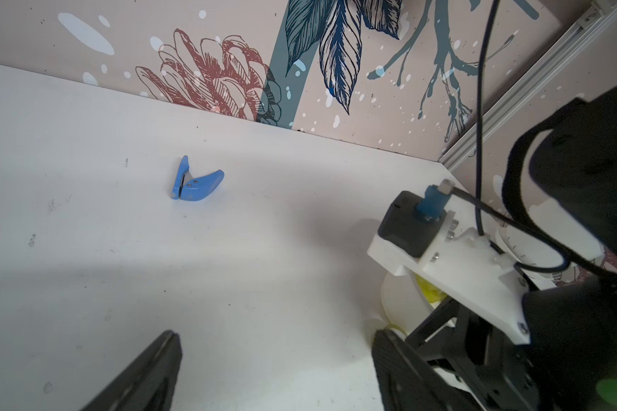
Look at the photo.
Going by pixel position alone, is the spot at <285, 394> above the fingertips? No.
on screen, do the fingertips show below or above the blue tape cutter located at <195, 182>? Below.
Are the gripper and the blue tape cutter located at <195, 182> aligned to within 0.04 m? No.
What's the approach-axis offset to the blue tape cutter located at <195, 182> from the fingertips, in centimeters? 19.1 cm.
